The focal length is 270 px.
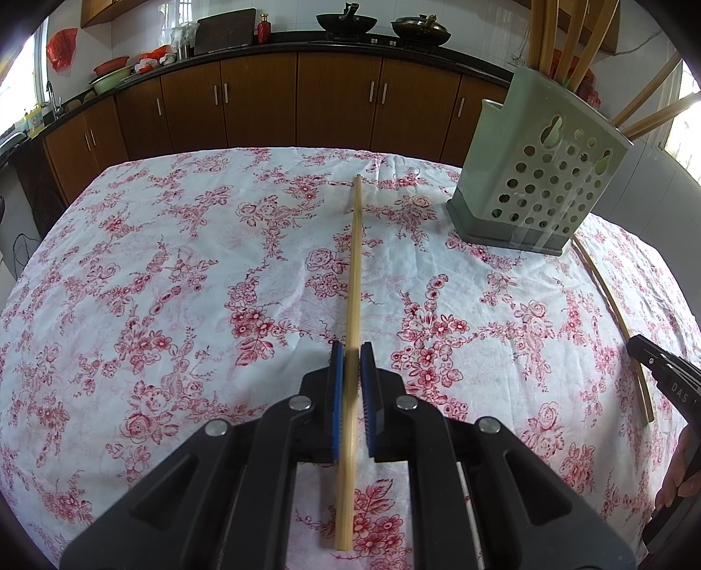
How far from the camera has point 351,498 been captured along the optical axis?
0.09m

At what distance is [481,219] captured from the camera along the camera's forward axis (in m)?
0.18

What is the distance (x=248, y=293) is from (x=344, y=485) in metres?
0.11

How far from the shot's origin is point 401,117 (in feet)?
3.57

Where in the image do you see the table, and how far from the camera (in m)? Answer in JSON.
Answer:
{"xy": [174, 272], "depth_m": 0.150}

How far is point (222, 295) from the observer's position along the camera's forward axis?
144mm

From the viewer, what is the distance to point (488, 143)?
15.2cm

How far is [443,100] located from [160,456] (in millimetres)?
1427

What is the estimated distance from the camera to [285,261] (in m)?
0.17

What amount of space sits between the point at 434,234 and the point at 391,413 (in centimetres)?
15.6

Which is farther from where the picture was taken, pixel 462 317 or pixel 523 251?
pixel 523 251

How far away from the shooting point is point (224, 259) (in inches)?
6.36

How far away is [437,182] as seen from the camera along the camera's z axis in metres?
0.25

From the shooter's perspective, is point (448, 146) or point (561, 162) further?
point (448, 146)

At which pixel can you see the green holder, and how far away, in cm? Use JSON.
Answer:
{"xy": [538, 175], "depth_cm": 14.6}

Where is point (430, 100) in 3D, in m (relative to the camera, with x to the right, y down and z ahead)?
(0.381, -0.874, 1.004)

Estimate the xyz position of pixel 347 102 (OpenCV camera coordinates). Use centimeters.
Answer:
(-0.6, -85.0, 103.8)

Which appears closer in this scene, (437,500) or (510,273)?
(437,500)

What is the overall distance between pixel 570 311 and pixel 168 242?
0.32m
